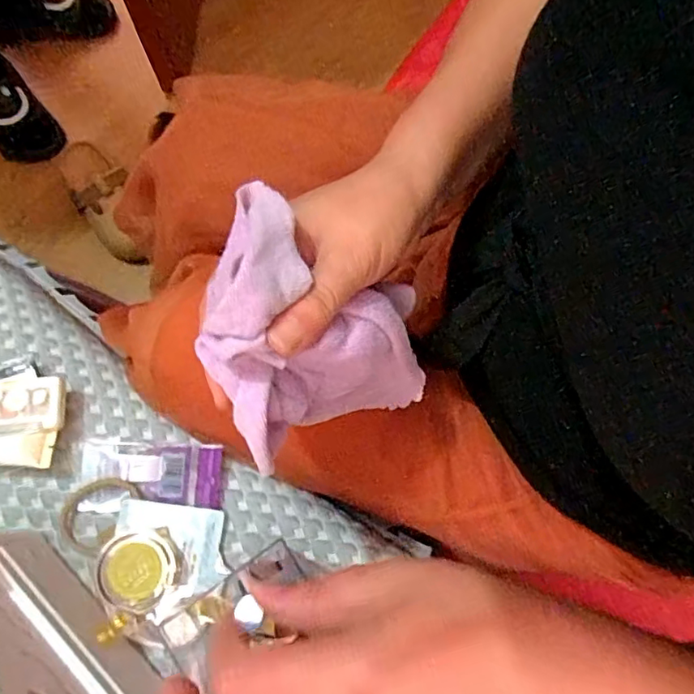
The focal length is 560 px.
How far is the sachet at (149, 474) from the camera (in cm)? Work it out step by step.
Edge pixels: (82, 466), (223, 478)
True span ≈ 9.9 cm
Span in the image = √((223 - 82)² + (478 - 466)²) = 142 px
Depth = focal length × true span / span in the image = 560 × 9.9 / 142 = 39.0 cm
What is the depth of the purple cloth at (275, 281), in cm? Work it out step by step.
Edge pixels: (240, 187), (352, 413)
True span ≈ 12.6 cm
Span in the image = √((352 - 240)² + (413 - 187)²) = 252 px
Depth = focal length × true span / span in the image = 560 × 12.6 / 252 = 28.0 cm
